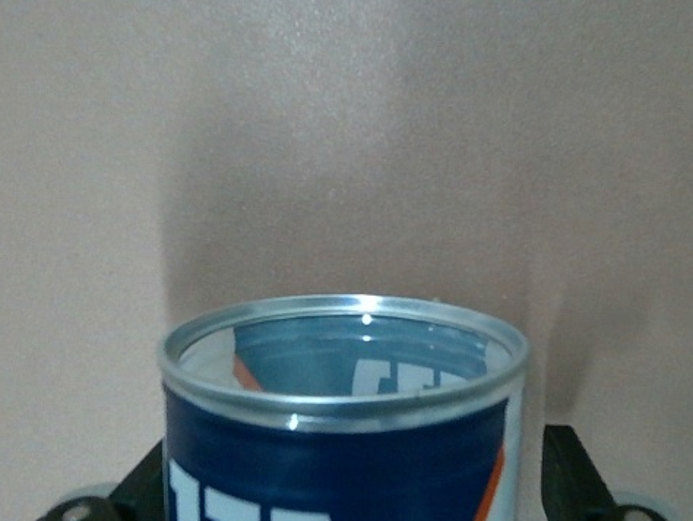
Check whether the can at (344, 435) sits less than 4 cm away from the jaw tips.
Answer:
Nope.
